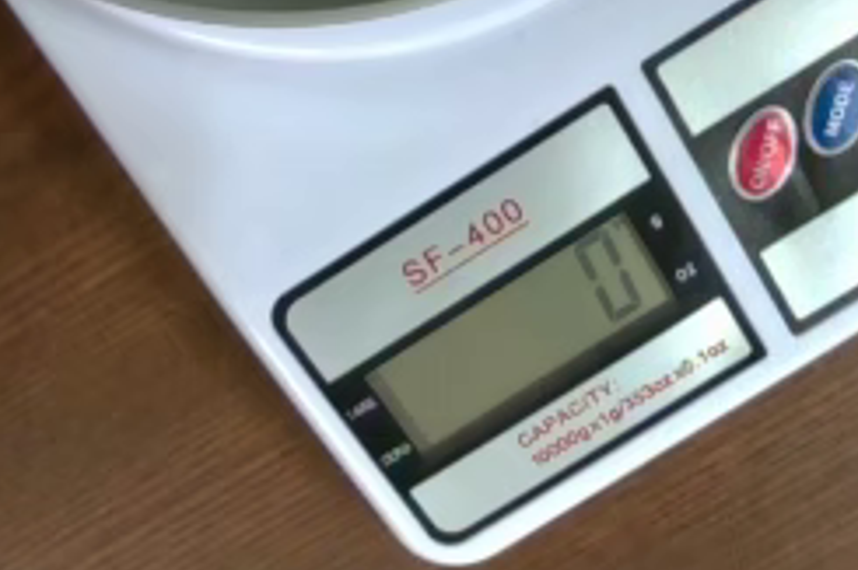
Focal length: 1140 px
I'd like to know the width of the grey display. (Unit: cm) -> It measures about 1.8 cm.
Please estimate the real-world length of the grey display, taking its longest visible dimension. (Unit: cm) -> Maybe 5.2 cm.
Could you estimate how far the small white rectangular digital scale is from the camera in cm? -> It's 19.1 cm away.
